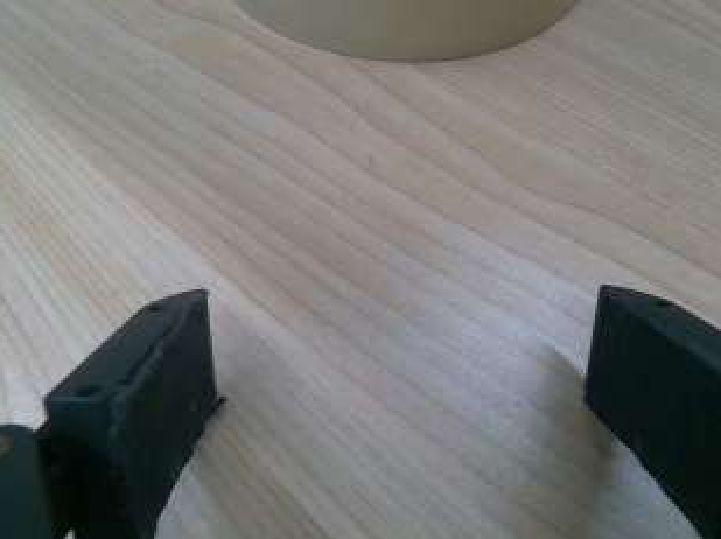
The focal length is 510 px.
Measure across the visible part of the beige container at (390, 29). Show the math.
Physical span ≈ 8.4 cm
Opposite edges: (274, 30), (544, 30)
Apparent span = 544 − 274 = 270 px
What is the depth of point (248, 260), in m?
0.118
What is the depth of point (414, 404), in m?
0.101
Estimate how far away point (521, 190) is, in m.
0.128
